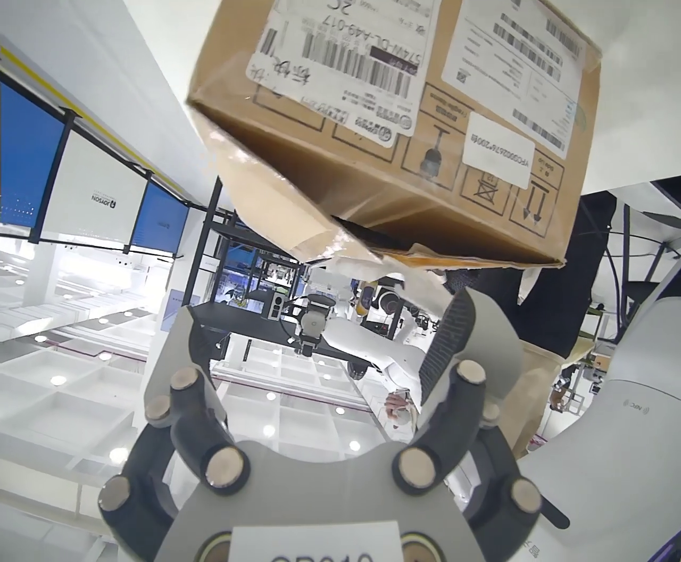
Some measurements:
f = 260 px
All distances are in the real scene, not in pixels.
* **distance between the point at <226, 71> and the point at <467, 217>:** 13.6 centimetres
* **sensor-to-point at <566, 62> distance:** 14.4 centimetres
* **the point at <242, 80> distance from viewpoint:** 10.5 centimetres
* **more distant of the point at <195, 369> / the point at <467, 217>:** the point at <467, 217>
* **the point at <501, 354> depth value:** 7.5 centimetres
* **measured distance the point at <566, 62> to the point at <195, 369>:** 27.2 centimetres
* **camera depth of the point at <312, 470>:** 6.1 centimetres
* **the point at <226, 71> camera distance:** 10.3 centimetres
